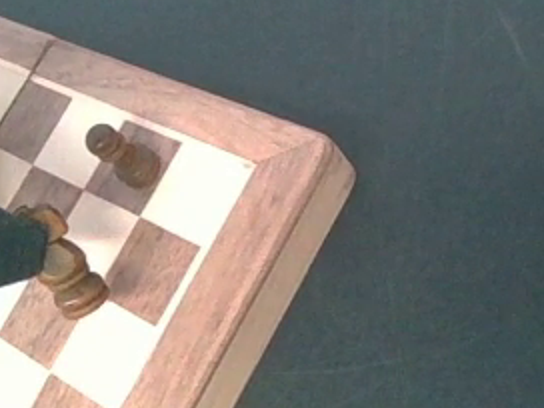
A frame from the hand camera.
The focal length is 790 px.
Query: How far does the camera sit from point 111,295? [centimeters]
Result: About 27.4 cm
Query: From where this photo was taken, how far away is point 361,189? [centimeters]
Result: About 27.6 cm
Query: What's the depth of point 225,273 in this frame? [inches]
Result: About 10.2 in
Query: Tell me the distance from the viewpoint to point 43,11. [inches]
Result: About 15.3 in
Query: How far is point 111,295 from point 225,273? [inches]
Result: About 1.7 in
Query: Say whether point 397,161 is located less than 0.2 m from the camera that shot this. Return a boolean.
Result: False
